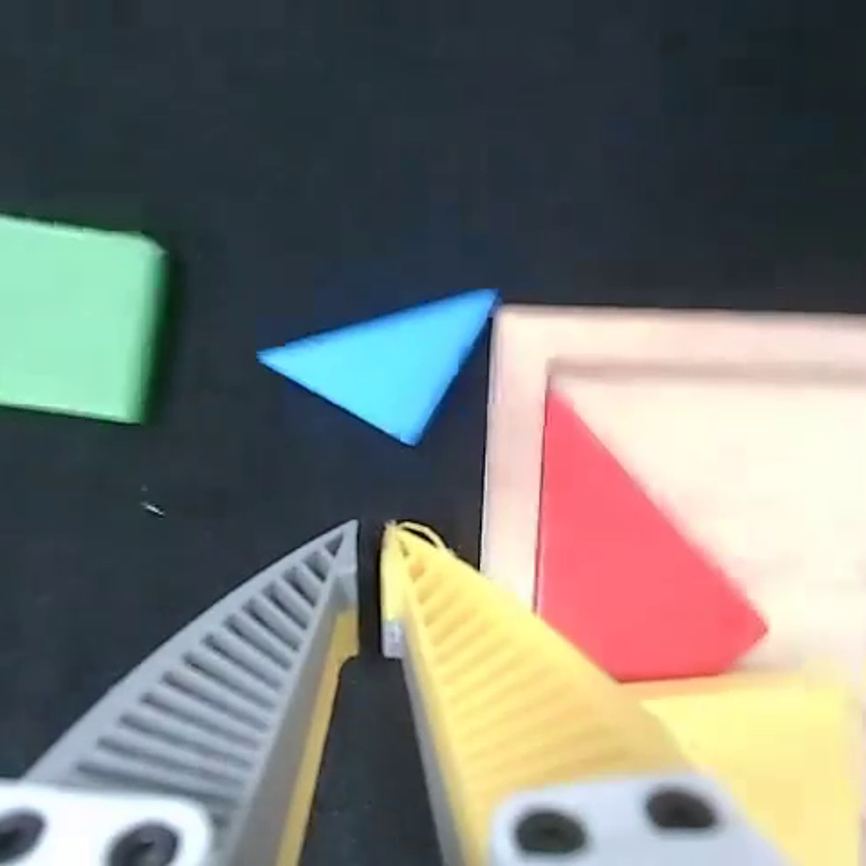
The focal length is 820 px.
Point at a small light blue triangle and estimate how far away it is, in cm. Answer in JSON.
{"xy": [385, 361], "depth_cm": 15.9}
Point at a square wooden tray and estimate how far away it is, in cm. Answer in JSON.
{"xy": [511, 453], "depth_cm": 16.4}
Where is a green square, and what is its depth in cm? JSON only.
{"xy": [53, 316], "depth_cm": 15.3}
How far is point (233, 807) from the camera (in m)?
0.077
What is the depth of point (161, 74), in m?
0.157
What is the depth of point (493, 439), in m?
0.164
